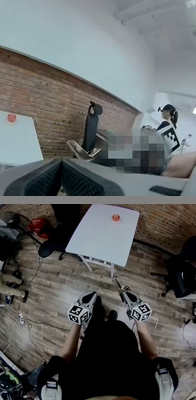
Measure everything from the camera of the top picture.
[request] Not the pixel distance, the real one: how far is the point at 54,50 from the point at 24,44?
[reply] 331 millimeters
[request] Say the depth of the point at 119,110.
[reply] 2219 millimeters
[request] I'd like to know which is nearer the camera: the point at 54,50 or the point at 24,44.
[reply] the point at 24,44
